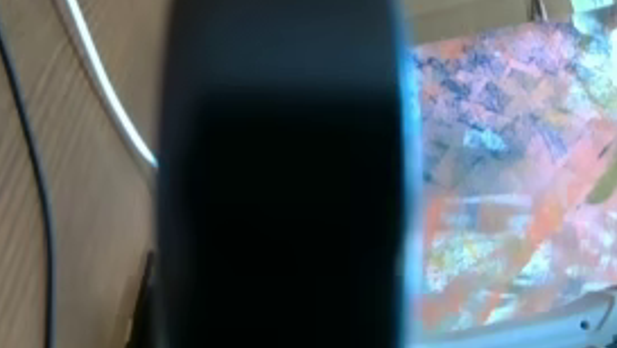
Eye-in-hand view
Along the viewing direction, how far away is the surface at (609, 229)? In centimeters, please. 120.5
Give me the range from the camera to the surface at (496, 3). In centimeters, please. 95.0
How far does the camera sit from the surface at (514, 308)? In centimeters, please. 128.1
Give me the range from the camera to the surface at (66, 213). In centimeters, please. 49.6
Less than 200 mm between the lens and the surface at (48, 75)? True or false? False
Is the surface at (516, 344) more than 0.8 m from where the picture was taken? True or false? False
